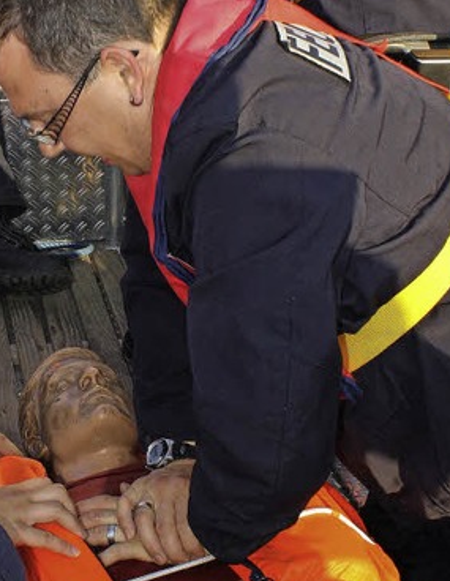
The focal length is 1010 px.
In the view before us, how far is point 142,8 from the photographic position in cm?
181

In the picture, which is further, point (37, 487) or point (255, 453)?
point (37, 487)

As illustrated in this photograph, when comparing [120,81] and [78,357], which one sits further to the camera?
[78,357]

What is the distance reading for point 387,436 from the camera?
2.09m

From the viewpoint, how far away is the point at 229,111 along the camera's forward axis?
5.36 feet

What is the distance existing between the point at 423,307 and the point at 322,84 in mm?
427

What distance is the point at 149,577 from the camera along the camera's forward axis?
2.03 metres

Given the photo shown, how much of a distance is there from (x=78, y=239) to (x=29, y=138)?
515 millimetres

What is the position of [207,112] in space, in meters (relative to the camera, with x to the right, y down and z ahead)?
(-0.03, -0.29, 1.64)

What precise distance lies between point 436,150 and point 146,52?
0.55 meters

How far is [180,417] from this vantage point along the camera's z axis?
2.54 m

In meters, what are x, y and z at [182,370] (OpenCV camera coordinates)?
(-0.11, 0.20, 2.56)

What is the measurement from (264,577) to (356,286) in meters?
0.62

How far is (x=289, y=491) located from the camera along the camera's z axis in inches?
72.3

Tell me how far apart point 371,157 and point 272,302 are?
0.30 m

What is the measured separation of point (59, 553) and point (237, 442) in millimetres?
556

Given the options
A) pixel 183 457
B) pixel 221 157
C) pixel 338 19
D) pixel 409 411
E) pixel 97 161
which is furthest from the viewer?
pixel 97 161

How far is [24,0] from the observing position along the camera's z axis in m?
1.79

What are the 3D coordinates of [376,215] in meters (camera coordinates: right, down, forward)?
(0.26, -0.13, 1.75)

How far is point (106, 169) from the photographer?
4.28 meters

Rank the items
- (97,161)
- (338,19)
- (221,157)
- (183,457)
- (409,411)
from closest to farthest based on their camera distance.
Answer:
1. (221,157)
2. (409,411)
3. (183,457)
4. (338,19)
5. (97,161)

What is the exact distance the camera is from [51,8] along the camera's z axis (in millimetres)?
1768

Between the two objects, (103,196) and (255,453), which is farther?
(103,196)
